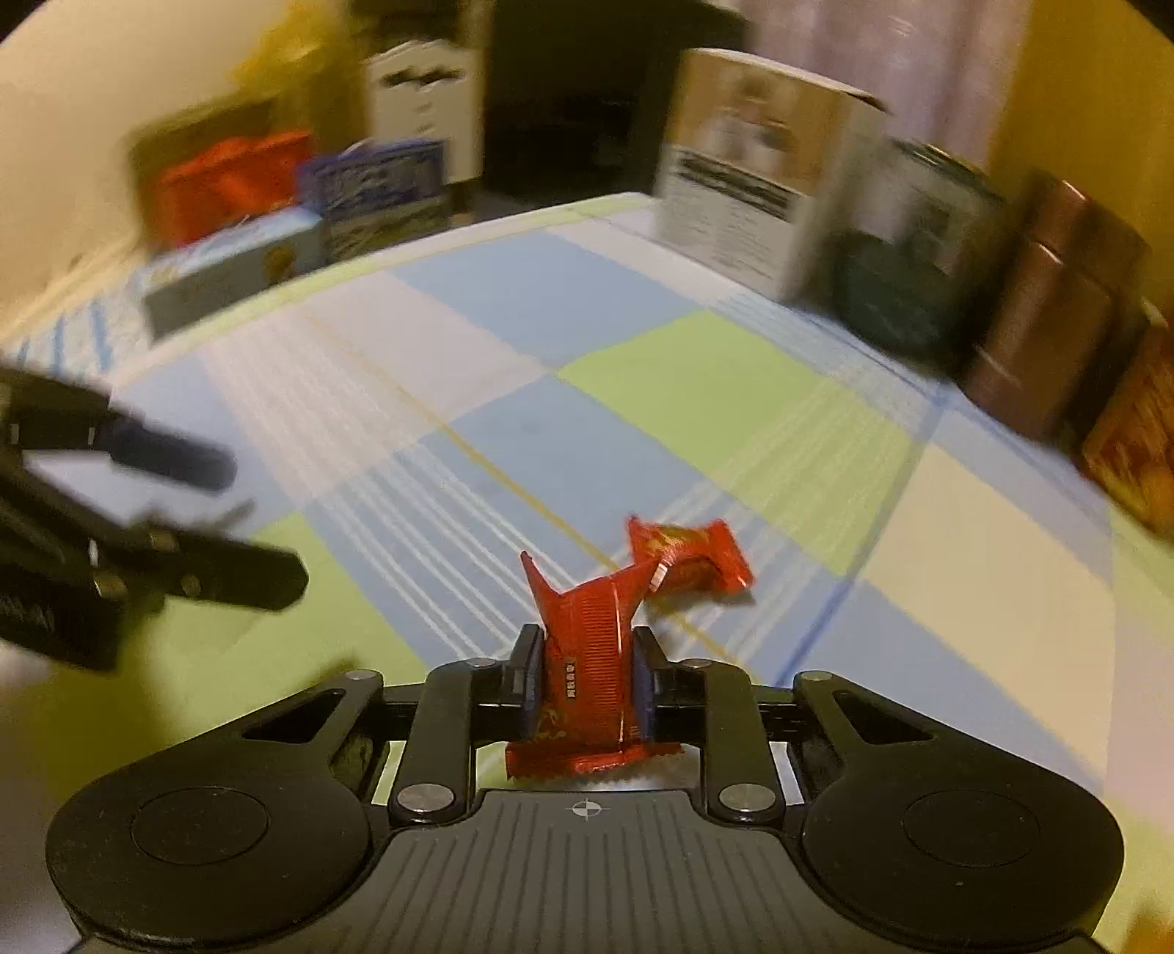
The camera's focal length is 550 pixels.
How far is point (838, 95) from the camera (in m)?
0.26
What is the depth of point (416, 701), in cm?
8.5
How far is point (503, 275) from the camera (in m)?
0.35
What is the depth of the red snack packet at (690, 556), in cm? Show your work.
True size ≈ 2.2 cm
Edge pixels: (690, 528), (690, 591)
Size in the image = 591 - 528 = 63 px
Depth = focal length × true size / size in the image = 550 × 2.2 / 63 = 19.2 cm
